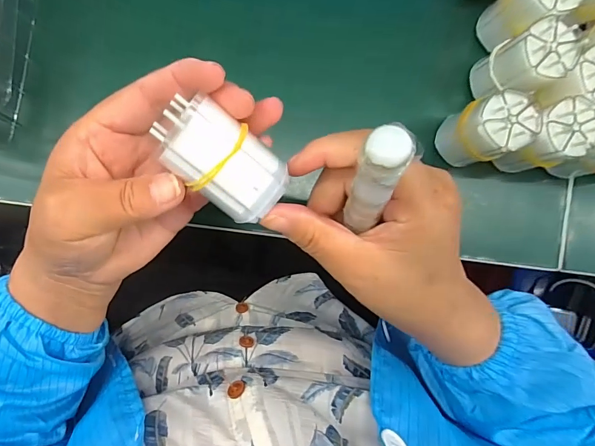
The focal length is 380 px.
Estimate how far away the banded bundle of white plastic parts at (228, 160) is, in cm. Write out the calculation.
Opposite edges: (164, 110), (275, 205)
True size ≈ 6.9 cm
Apparent size = √((275 - 164)² + (205 - 110)²) = 146 px
Distance = focal length · true size / apparent size = 380 · 6.9 / 146 = 18.0 cm
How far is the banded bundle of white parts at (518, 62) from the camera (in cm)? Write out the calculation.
Opposite edges: (473, 97), (580, 32)
True size ≈ 8.7 cm
Apparent size = √((580 - 473)² + (97 - 32)²) = 125 px
Distance = focal length · true size / apparent size = 380 · 8.7 / 125 = 26.4 cm
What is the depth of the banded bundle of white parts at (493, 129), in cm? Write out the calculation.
Opposite edges: (435, 148), (538, 110)
True size ≈ 7.6 cm
Apparent size = √((538 - 435)² + (148 - 110)²) = 110 px
Distance = focal length · true size / apparent size = 380 · 7.6 / 110 = 26.3 cm
